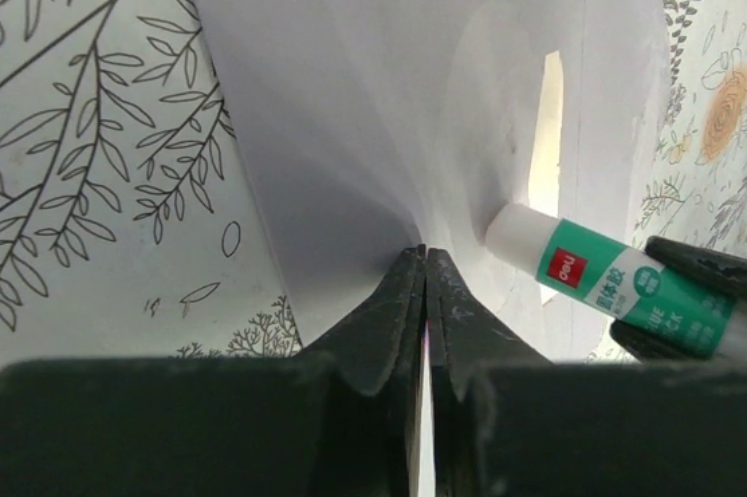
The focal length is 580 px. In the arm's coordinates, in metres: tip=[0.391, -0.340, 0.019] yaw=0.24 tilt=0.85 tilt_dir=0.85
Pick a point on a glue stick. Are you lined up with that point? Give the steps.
Glue stick: at (604, 272)
Where the gripper would land if lowered straight down: (411, 252)
Offset right in the image ≈ 0.032 m
Offset up in the image ≈ -0.002 m
Image right, in the arm's axes = (cos(yaw), sin(yaw)) = (cos(0.24), sin(0.24)) = (0.971, 0.238)
Image up, in the arm's axes = (-sin(yaw), cos(yaw)) = (-0.238, 0.971)
Move = offset right × image right + offset up × image up = 0.032 × (0.971, 0.238) + (-0.002) × (-0.238, 0.971) = (0.032, 0.006) m
Goal = tip + move = (0.391, -0.340) + (0.032, 0.006) = (0.423, -0.334) m
Length of the move = √(0.032² + 0.006²) = 0.033 m
Lined up (within 0.02 m)? 0.033 ≥ 0.02, so no
